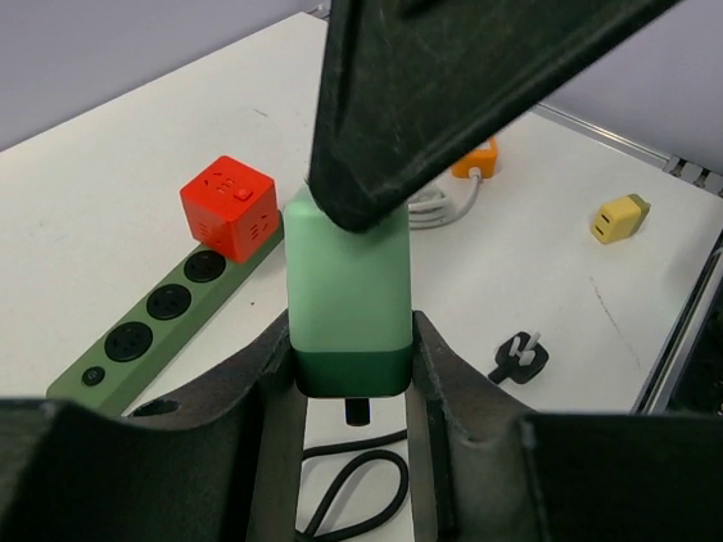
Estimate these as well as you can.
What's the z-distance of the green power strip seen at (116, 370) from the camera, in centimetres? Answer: 38.3cm
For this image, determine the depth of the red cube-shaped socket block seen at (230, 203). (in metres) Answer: 0.415m
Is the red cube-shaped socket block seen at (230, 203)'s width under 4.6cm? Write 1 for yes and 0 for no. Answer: 0
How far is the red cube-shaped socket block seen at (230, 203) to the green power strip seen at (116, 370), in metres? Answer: 0.157m
